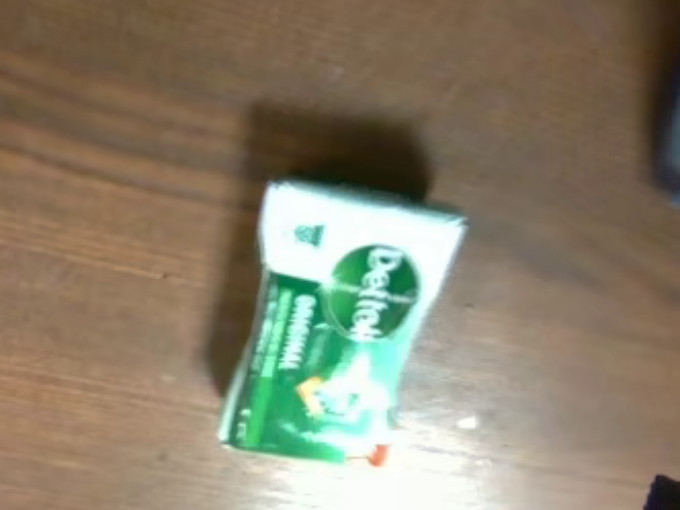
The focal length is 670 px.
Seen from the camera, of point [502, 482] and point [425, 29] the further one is point [502, 482].
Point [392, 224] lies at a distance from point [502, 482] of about 5.0 in.
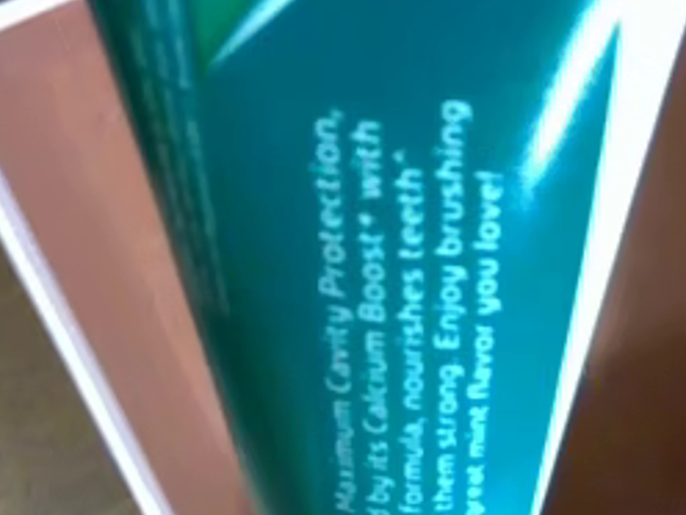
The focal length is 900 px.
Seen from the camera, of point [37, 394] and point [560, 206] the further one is point [37, 394].
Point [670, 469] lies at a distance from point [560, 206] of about 10.3 in.
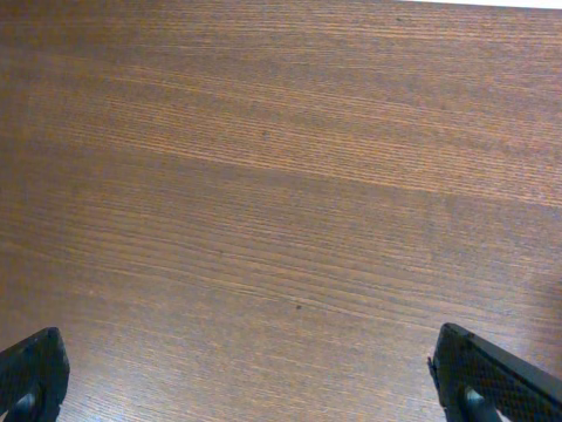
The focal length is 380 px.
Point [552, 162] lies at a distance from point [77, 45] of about 16.1 in.
